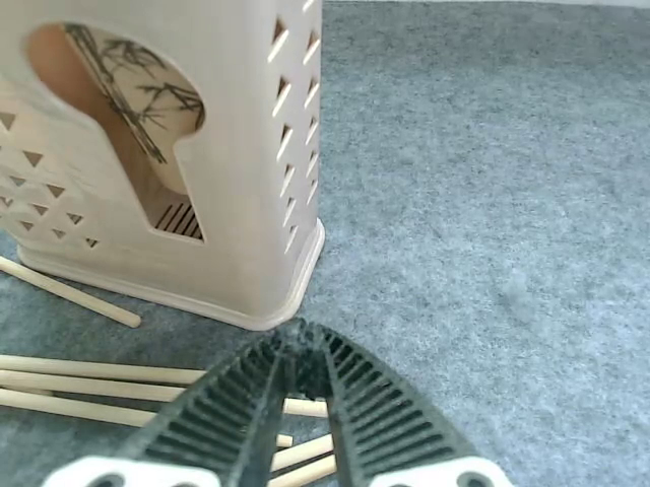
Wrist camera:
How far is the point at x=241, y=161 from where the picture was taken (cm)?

approx. 12.8 cm

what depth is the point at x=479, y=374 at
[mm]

approx. 193 mm

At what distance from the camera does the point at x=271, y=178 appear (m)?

approx. 0.139 m

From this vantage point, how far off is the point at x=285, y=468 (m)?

approx. 0.168 m

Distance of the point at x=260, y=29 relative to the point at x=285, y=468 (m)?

approx. 0.146 m

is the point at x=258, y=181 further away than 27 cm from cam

nope

